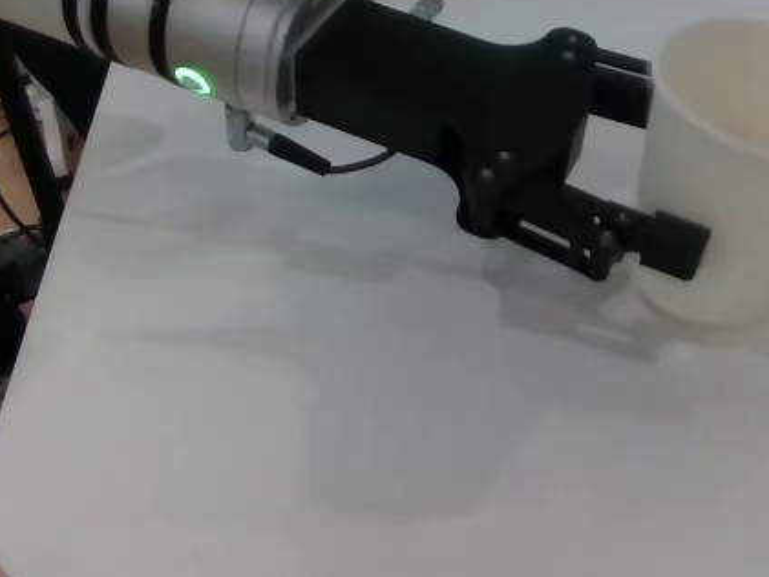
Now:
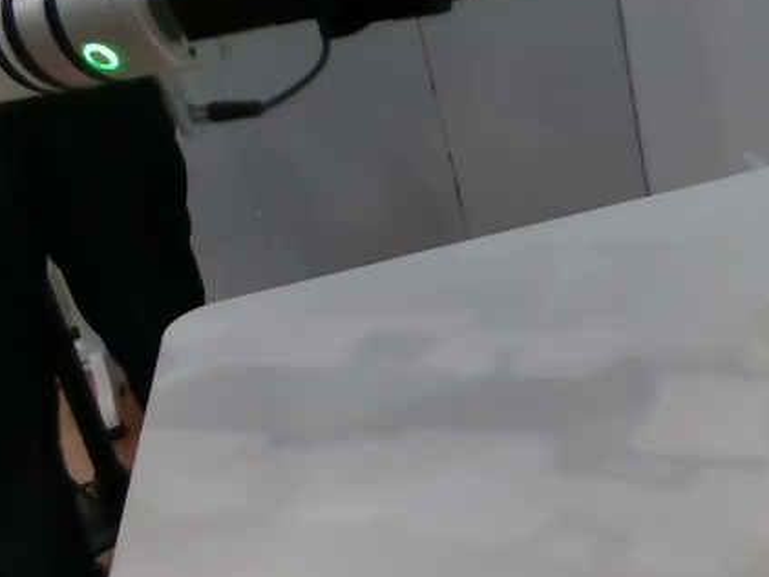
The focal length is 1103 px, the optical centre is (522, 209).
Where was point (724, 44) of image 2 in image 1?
out of view
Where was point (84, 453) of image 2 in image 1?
[31, 198]
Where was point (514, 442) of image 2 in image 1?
hidden
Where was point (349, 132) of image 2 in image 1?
out of view
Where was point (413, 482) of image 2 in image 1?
[365, 216]
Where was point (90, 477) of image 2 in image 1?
[35, 220]
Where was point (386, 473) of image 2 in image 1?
[338, 205]
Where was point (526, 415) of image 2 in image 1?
hidden
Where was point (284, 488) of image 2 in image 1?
[230, 208]
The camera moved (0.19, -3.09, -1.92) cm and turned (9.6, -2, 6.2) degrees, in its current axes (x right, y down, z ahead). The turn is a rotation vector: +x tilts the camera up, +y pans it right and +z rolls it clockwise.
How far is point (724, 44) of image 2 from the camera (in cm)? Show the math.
In image 1: out of view, so can't triangulate
Depth ≈ 151.4 cm
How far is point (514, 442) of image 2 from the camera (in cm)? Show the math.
In image 1: hidden, so can't triangulate
Depth ≈ 47.9 cm
